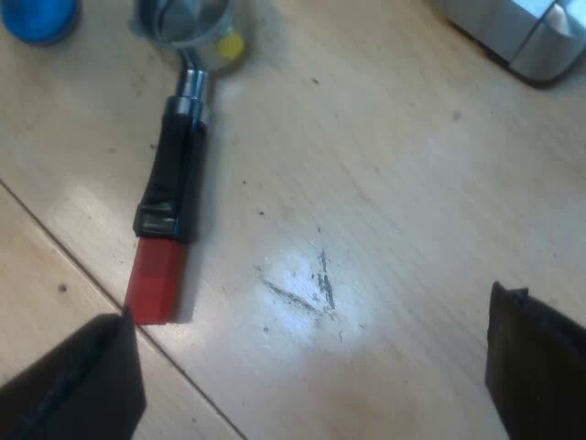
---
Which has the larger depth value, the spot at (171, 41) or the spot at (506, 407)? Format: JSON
{"estimate": "spot at (171, 41)"}
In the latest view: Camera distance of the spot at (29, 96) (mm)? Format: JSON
{"estimate_mm": 359}
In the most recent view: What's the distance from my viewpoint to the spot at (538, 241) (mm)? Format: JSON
{"estimate_mm": 302}
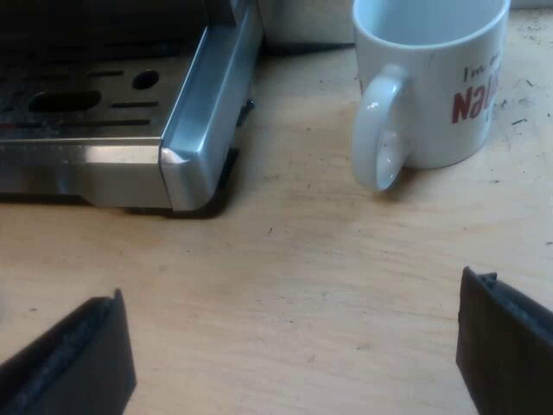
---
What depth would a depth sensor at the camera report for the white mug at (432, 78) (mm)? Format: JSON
{"estimate_mm": 272}
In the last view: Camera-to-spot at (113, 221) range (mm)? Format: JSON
{"estimate_mm": 365}
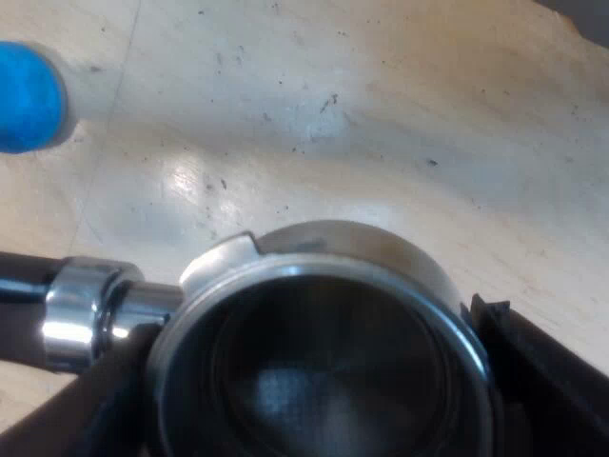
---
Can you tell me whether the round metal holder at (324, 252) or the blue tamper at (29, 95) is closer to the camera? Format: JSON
{"estimate": "round metal holder"}
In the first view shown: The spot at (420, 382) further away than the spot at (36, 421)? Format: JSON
{"estimate": true}
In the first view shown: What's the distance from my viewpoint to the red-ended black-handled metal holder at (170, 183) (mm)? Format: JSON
{"estimate_mm": 309}
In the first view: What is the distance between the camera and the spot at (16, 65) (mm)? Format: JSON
{"estimate_mm": 364}
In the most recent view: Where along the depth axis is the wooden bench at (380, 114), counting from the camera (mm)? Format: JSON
{"estimate_mm": 259}
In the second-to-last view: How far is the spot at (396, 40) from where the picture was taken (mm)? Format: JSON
{"estimate_mm": 332}
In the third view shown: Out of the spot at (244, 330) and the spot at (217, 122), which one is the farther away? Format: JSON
{"estimate": "spot at (217, 122)"}
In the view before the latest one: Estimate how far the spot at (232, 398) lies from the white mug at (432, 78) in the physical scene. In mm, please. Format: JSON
{"estimate_mm": 195}
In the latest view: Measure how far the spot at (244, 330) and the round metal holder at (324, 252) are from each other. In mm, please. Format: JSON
{"estimate_mm": 38}
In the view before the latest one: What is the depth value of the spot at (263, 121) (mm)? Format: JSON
{"estimate_mm": 391}
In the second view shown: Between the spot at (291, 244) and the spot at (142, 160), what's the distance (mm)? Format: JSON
{"estimate_mm": 103}
